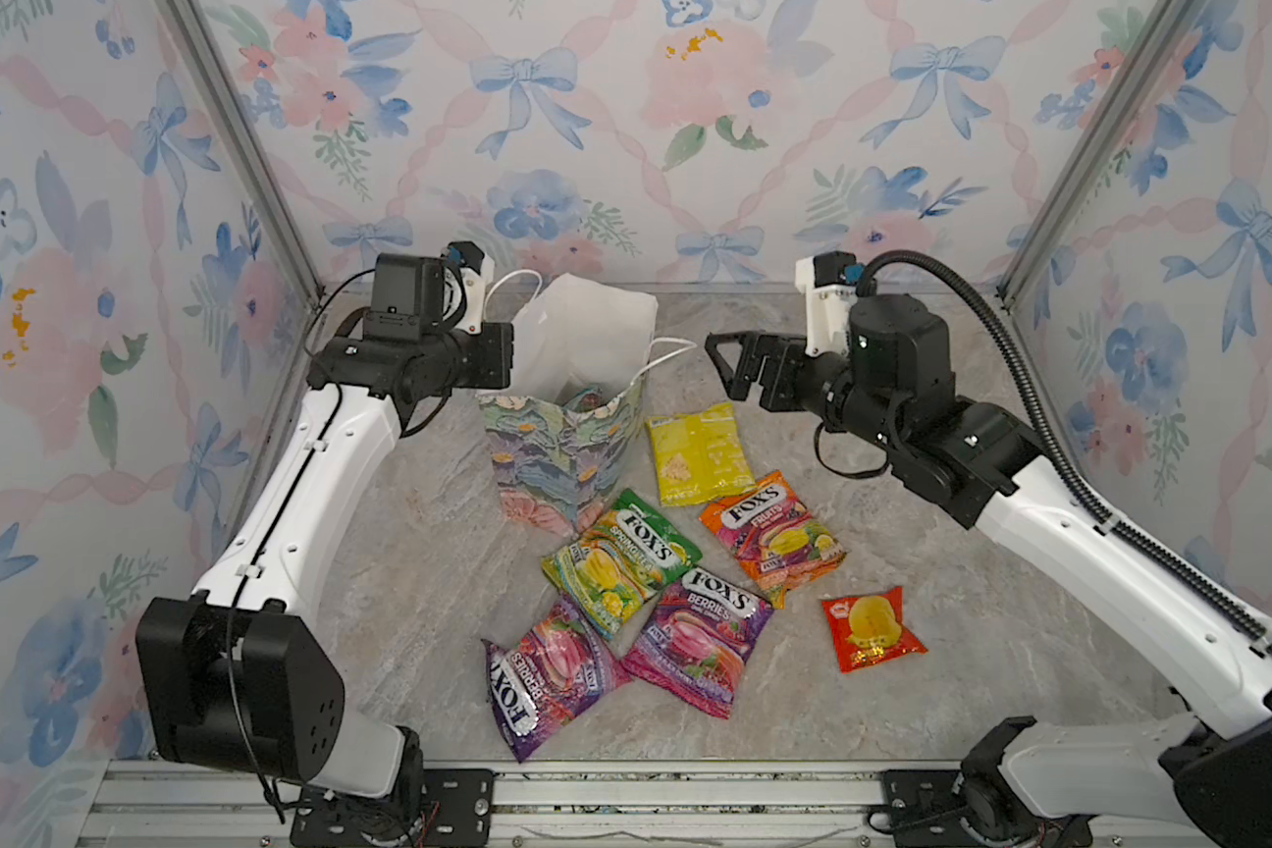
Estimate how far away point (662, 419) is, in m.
1.045
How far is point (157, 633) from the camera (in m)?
0.415
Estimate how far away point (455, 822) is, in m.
0.743
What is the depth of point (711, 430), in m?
1.020
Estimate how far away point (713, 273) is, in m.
1.260
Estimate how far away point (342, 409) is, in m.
0.535
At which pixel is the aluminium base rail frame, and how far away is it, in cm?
(558, 841), 74.1 cm
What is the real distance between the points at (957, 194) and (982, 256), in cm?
15.6
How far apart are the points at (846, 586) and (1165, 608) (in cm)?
49.0
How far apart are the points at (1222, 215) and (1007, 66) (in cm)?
31.3
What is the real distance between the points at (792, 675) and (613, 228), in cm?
70.3
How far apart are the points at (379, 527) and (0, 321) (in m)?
0.468
